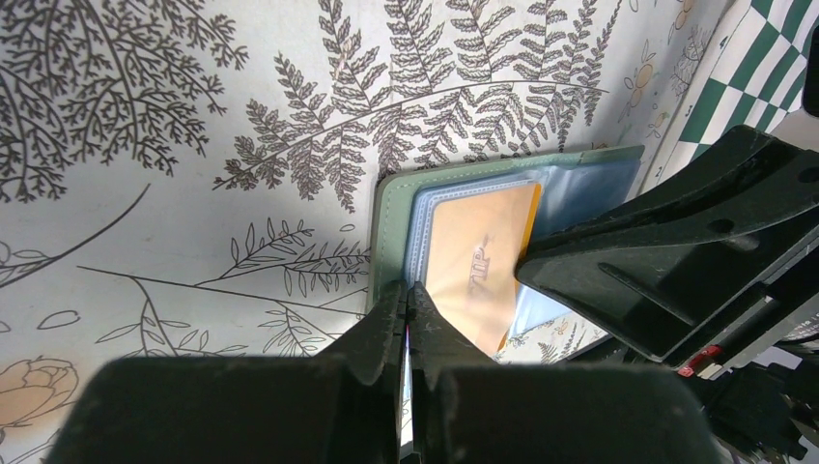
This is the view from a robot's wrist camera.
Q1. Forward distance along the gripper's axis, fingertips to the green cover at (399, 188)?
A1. 0.012 m

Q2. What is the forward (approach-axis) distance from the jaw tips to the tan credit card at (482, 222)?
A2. 0.022 m

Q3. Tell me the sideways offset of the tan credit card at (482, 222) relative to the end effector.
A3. right: 0.029 m

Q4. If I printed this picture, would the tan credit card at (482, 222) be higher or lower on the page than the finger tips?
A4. higher

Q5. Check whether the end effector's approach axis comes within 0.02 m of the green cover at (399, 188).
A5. nope

